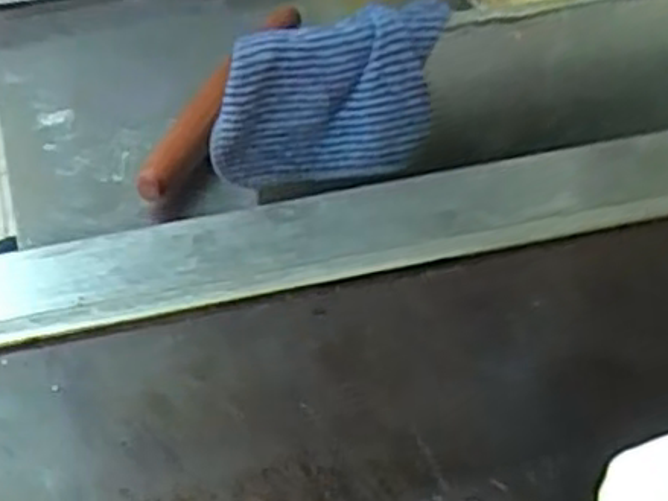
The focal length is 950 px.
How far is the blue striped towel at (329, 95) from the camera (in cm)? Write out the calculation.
Endpoints: (222, 96), (430, 96)
Real span ≈ 16.1 cm
Apparent span = 430 - 222 = 208 px
Depth = focal length * real span / apparent span = 950 * 16.1 / 208 = 73.5 cm
